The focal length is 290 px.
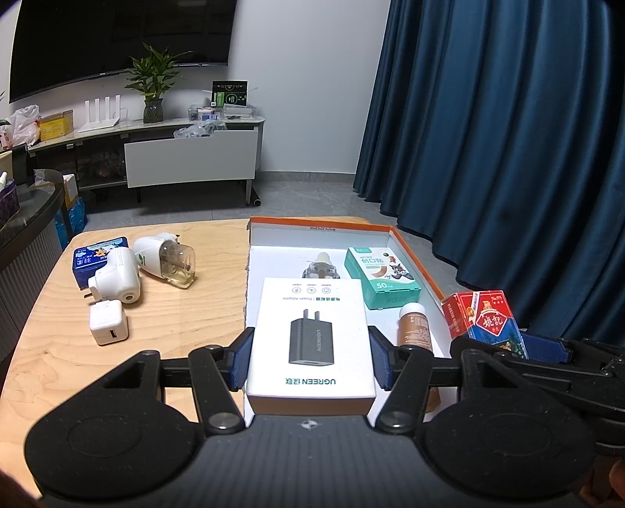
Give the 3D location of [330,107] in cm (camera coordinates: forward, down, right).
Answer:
(163.7, -100.3, 11.8)

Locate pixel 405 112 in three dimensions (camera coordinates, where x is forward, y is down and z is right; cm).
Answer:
(135.4, -83.4, 50.3)

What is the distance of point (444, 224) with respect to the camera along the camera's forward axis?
127.8 centimetres

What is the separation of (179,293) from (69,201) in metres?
1.164

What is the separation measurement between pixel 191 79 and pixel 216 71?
0.148 meters

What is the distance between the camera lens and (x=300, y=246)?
1.492ft

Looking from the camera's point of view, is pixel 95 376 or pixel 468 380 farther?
pixel 95 376

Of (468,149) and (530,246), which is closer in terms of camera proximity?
(530,246)

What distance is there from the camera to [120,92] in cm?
113.0

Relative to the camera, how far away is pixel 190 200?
1.452m

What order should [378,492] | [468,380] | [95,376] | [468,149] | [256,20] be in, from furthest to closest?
1. [256,20]
2. [468,149]
3. [95,376]
4. [468,380]
5. [378,492]

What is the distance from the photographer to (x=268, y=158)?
175.6cm

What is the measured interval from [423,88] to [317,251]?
133.0cm

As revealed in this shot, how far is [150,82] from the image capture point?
3.438ft

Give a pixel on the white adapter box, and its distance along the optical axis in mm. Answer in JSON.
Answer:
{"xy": [310, 340], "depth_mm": 133}

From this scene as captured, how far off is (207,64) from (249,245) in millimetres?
1382

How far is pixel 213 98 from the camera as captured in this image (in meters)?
1.337

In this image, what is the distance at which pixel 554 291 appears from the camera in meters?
0.731
